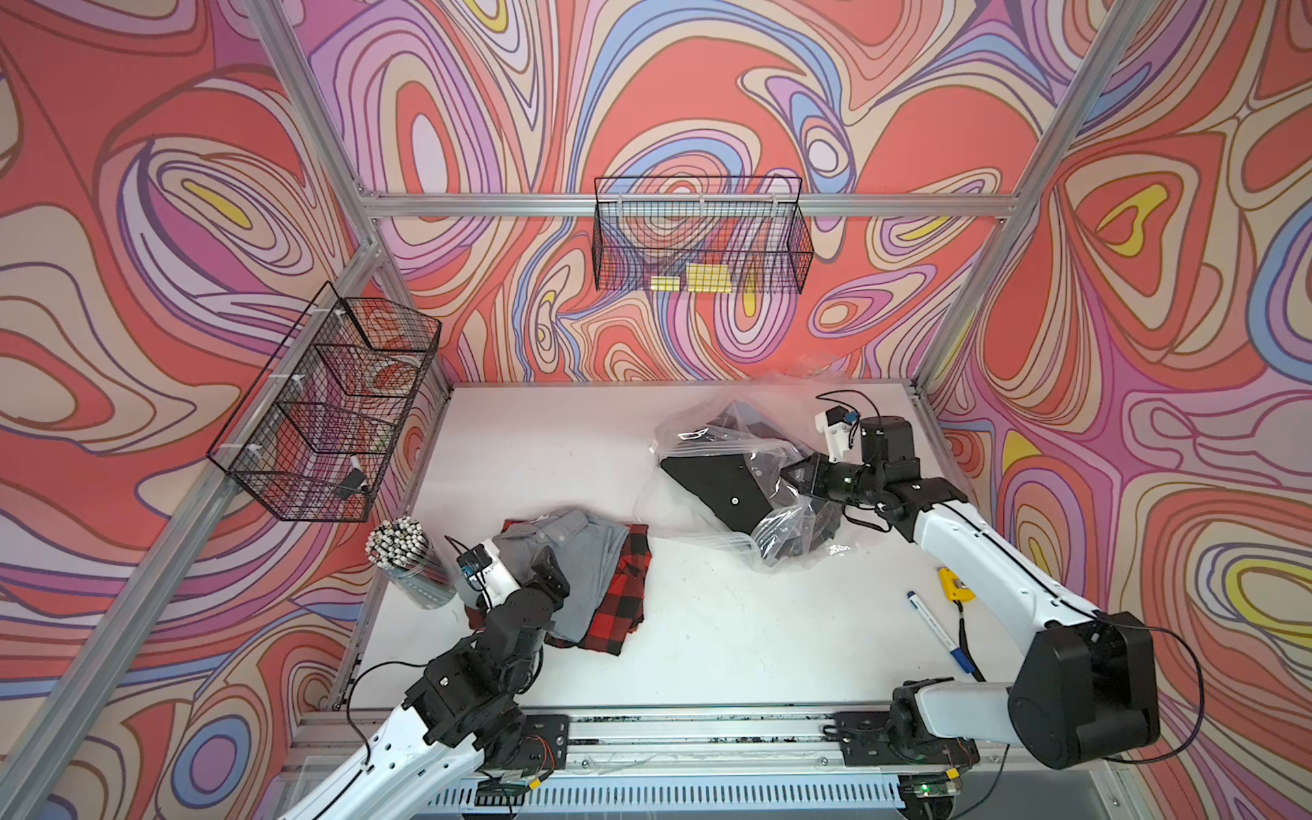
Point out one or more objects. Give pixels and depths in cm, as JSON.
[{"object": "bundle of rods", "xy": [399, 548], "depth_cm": 75.0}]
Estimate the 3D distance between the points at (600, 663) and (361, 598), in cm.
48.1
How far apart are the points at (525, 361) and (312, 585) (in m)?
0.631
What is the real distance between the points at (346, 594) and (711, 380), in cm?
88.8
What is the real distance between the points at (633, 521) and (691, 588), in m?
0.161
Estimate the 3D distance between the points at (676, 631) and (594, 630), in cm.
14.0
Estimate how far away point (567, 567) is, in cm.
85.3
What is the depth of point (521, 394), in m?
1.270
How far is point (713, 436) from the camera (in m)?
0.916
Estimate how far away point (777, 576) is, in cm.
91.3
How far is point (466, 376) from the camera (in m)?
1.250
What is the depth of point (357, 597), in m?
0.926
